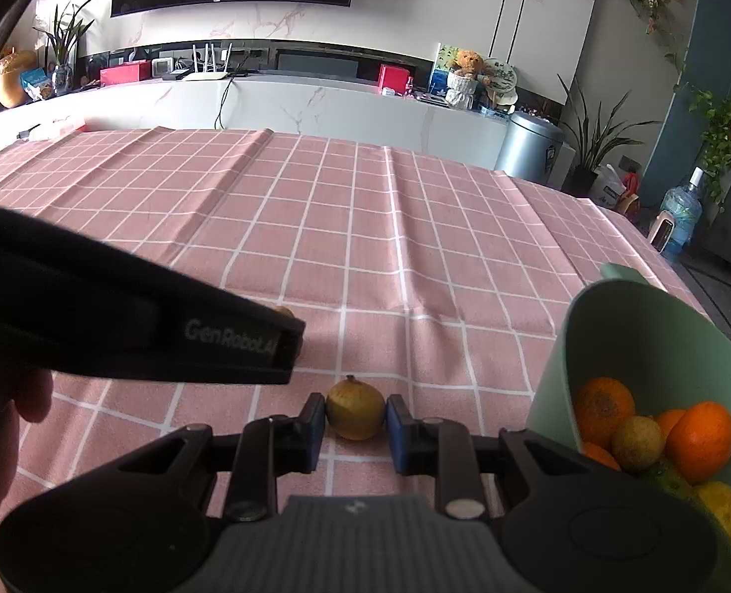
The table at [412, 238] is farther from the camera than the yellow-brown fruit at [355, 410] by 0.17m.
The surface at [245, 54] has a depth from the camera of 1.44m.
Of the surface at [258, 538] and the surface at [589, 56], the shallower in depth is the surface at [258, 538].
In this photo, of the surface at [341, 162] and the surface at [528, 53], the one closer to the camera is the surface at [341, 162].
The surface at [620, 117] lies at roughly 1.60m from the camera.
The surface at [353, 137] sits 1.54m from the camera.
